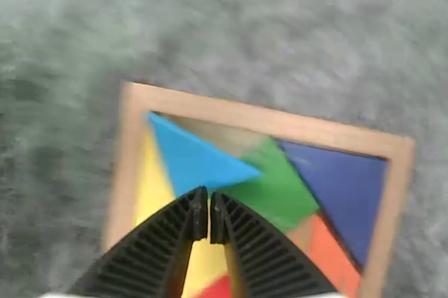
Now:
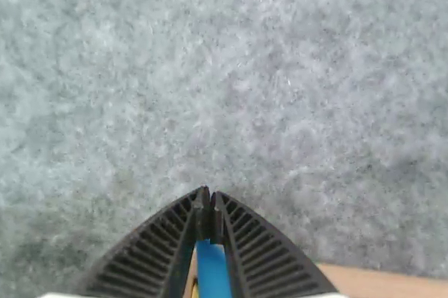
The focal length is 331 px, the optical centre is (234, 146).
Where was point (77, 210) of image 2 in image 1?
[32, 43]
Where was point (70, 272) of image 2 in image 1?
[29, 104]
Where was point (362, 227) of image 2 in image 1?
[321, 78]
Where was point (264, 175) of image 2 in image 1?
[227, 19]
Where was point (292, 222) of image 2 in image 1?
[252, 69]
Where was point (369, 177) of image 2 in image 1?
[334, 28]
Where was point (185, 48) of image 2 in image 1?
out of view
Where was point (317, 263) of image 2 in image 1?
[275, 110]
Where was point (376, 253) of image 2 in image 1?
[332, 103]
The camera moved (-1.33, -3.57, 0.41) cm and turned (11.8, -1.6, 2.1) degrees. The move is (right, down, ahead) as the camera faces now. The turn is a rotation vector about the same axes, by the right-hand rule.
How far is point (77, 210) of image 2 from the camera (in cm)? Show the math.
Same point in image 1: (32, 43)
Lens distortion: small
Without the rotation = (32, 43) rotated by (-11.8, 1.6, -2.1) degrees = (50, 122)
Disparity in y = 122 - 210 = -88 px
Pixels from centre = 122 - 146 = -24 px
Depth = (focal length * move down - pixels from centre * move ahead) / disparity = (331 * (-3.57) - (-24) * 0.41) / (-88) = (-1181.67 - (-9.84)) / (-88) = -1171.83 / (-88) = 13.3 cm
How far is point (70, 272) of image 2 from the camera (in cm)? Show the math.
Same point in image 1: (29, 104)
Lens distortion: small
Without the rotation = (29, 104) rotated by (-11.8, 1.6, -2.1) degrees = (42, 180)
Disparity in y = 180 - 272 = -92 px
Pixels from centre = 180 - 146 = 34 px
Depth = (focal length * move down - pixels from centre * move ahead) / disparity = (331 * (-3.57) - 34 * 0.41) / (-92) = (-1181.67 - 13.94) / (-92) = -1195.61 / (-92) = 13.0 cm
